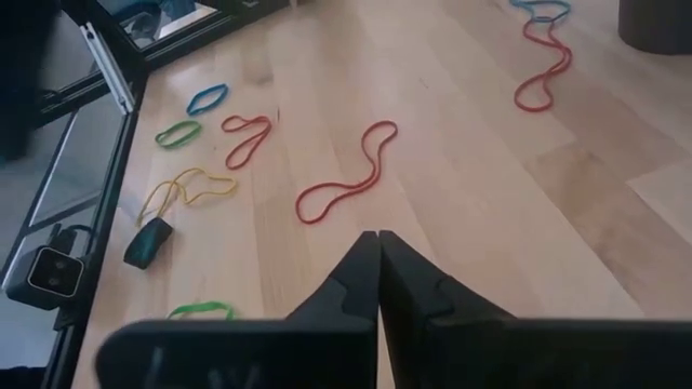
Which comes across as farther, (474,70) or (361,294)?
(474,70)

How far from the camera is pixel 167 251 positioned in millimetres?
357

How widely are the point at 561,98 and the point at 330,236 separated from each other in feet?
0.76

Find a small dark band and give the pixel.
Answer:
(148, 242)

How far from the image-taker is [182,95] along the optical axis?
54.5cm

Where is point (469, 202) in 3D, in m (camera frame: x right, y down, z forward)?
(0.099, 0.008, 0.275)

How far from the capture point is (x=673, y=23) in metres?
0.27

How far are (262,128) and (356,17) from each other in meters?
0.22

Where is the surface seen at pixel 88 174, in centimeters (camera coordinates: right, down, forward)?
(-36.6, -2.6, 50.0)

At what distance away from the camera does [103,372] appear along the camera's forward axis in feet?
0.11

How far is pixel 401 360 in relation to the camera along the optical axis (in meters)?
0.08

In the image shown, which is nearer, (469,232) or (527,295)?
(527,295)

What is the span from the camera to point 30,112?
25.48 inches

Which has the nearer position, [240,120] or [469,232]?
[469,232]

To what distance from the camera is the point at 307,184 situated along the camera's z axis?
344 mm

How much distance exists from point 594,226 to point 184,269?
33.9cm

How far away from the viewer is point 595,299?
8.26 inches

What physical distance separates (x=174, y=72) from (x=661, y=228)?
0.66 metres
